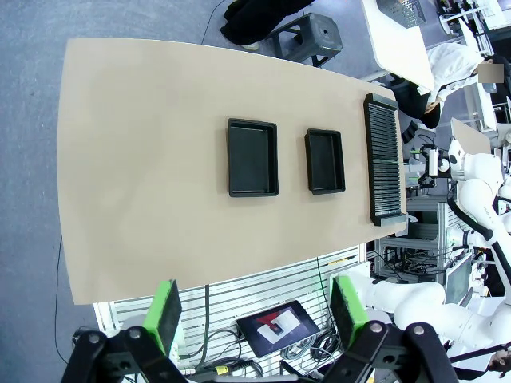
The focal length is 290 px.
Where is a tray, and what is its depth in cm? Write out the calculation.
Location: (251, 139)
Edge pixels: (228, 158), (276, 157)
Span in the image = √((276 − 228)² + (158 − 157)²) = 48 px
True span ≈ 12.6 cm
Distance from the camera = focal length × true span ÷ span in the image = 290 × 12.6 ÷ 48 = 76.1 cm
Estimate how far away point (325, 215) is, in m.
0.861
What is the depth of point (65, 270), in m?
1.198
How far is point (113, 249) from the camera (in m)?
0.556
